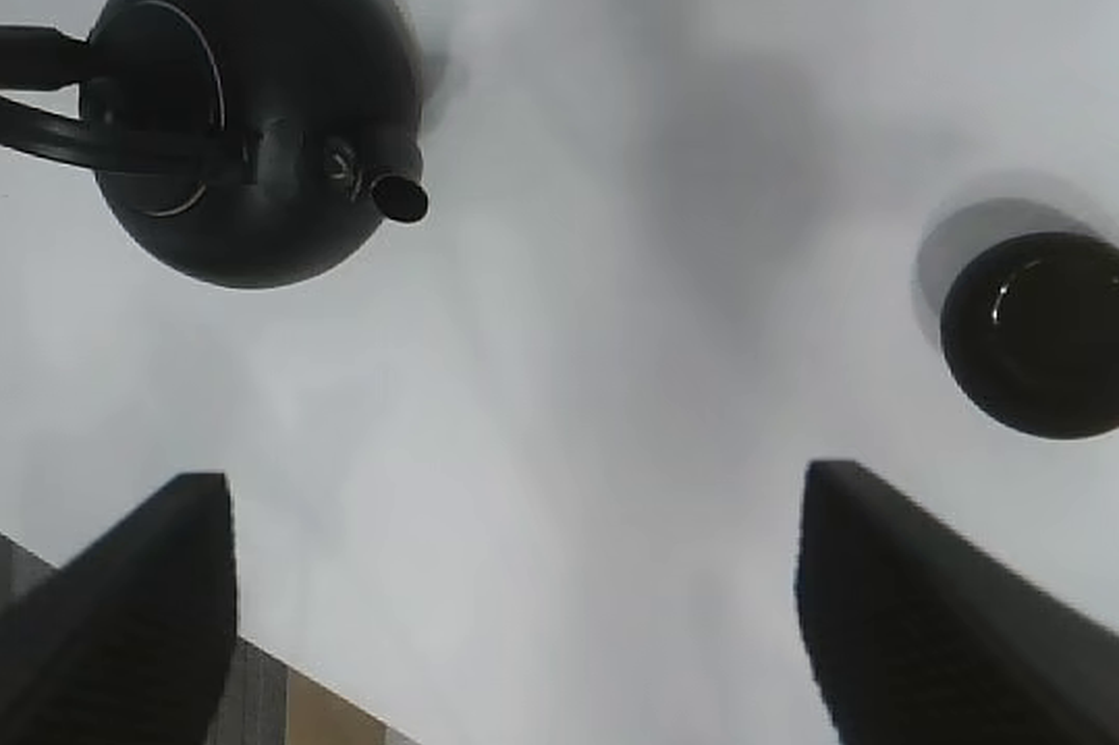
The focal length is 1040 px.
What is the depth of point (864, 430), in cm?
31.8
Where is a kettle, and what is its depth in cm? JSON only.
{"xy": [252, 111], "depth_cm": 32.4}
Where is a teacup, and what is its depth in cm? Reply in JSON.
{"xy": [1049, 330], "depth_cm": 27.4}
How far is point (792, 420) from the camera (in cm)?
33.1
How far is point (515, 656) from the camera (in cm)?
38.5
